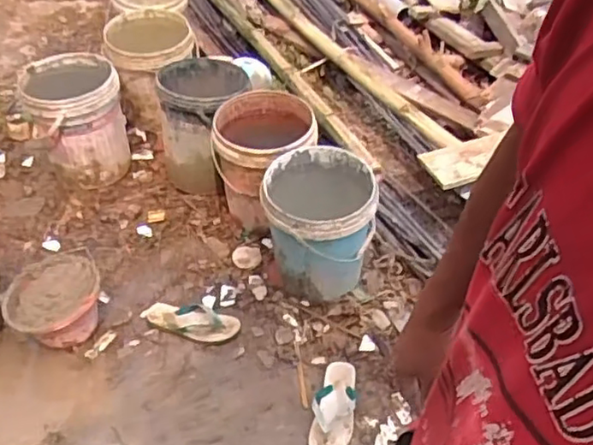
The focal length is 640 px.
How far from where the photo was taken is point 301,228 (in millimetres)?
1647

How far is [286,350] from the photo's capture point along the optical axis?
1.74 m

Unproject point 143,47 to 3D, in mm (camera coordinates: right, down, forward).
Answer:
(-532, -609, 2264)

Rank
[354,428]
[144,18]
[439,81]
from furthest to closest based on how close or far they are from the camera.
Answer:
[439,81], [144,18], [354,428]

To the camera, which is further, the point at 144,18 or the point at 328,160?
the point at 144,18

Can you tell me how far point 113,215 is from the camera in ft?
6.89

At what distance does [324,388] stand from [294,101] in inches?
37.30

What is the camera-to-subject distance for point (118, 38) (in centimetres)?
223.7

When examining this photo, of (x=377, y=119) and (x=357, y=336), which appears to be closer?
(x=357, y=336)

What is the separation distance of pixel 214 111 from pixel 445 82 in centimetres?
114.1

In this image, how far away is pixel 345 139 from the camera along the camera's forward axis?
233.0 centimetres

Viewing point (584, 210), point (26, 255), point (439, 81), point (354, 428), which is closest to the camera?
point (584, 210)

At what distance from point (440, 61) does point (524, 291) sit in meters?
2.59

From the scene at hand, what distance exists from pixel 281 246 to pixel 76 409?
2.110ft

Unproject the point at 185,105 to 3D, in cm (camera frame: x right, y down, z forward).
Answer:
(-33.8, -35.6, 197.6)

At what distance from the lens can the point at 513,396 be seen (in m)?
0.32

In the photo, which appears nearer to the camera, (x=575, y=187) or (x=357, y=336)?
(x=575, y=187)

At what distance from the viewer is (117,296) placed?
1.88 m

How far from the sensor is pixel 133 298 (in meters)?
1.87

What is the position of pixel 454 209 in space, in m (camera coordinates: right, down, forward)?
(0.540, -0.045, 2.183)

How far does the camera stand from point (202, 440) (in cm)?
155.8

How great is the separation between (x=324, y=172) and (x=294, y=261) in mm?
274

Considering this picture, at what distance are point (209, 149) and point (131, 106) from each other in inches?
17.74
